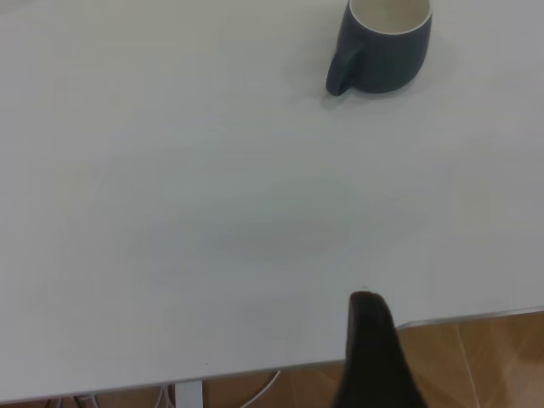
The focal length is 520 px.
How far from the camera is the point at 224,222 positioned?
1.676 feet

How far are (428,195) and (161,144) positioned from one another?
0.279 metres

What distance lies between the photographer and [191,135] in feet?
1.820

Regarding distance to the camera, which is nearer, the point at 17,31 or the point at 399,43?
the point at 399,43

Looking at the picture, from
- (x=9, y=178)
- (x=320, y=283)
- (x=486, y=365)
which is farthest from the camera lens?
(x=486, y=365)

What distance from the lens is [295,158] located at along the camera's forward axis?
539mm

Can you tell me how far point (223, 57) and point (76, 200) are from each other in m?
0.229

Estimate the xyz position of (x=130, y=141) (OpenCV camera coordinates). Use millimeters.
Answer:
(-156, -73, 553)

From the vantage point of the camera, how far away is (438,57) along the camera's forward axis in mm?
590

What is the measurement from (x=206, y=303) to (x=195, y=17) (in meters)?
0.351

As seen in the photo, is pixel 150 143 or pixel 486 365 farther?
pixel 486 365

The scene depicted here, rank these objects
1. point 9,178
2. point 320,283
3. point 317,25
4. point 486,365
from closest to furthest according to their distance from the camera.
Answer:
point 320,283
point 9,178
point 317,25
point 486,365

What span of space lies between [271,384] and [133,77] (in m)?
0.947

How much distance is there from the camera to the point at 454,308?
469 mm

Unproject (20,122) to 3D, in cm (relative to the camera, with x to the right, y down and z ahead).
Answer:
(-27.7, -9.4, 56.7)

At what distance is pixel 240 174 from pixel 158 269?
0.126 metres

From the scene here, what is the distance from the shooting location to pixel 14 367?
45.8 centimetres

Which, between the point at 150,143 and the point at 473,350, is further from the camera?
the point at 473,350

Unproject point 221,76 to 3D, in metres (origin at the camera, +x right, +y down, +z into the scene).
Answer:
(-0.063, -0.150, 0.586)

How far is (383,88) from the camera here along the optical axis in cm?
55.4

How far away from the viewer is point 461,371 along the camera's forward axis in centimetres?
135.2

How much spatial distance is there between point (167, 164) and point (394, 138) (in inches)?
9.38

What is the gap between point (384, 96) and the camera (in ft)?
1.866
